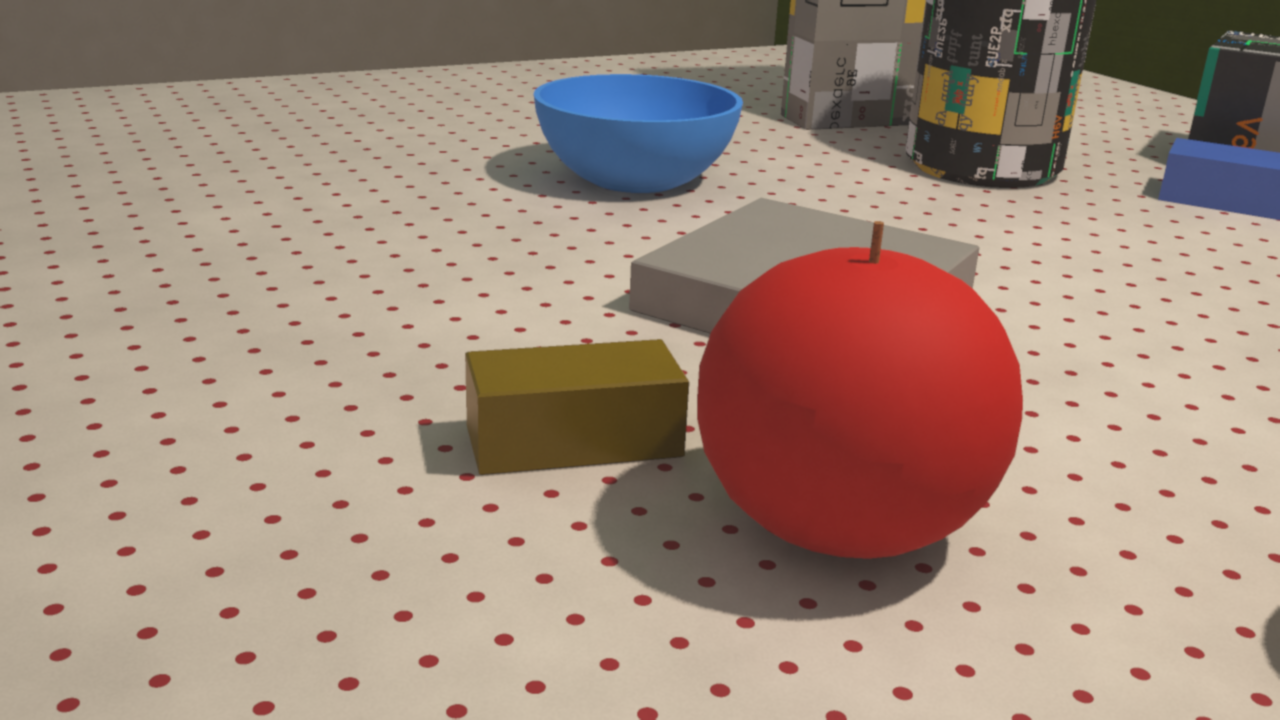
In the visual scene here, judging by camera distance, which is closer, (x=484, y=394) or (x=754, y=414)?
(x=754, y=414)

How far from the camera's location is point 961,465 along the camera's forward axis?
0.282 meters

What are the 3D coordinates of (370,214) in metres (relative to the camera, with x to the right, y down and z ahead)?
(-0.123, -0.066, 0.555)

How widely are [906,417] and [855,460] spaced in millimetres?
15

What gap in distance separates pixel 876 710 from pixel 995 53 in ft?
1.403

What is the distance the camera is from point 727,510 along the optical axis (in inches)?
13.26

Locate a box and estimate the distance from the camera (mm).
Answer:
[575,405], 346 mm

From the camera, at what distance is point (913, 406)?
27.5 cm

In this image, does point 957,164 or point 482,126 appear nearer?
point 957,164

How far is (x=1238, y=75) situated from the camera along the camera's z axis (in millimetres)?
650

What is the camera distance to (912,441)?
276mm

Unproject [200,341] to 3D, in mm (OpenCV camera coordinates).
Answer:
(-153, -6, 423)

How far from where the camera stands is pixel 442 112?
0.735 m

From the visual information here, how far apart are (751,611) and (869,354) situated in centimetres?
7.0

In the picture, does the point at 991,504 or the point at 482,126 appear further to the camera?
the point at 482,126

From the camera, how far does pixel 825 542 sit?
296 millimetres

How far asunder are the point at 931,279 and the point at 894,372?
0.033 meters

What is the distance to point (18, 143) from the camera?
2.089 ft
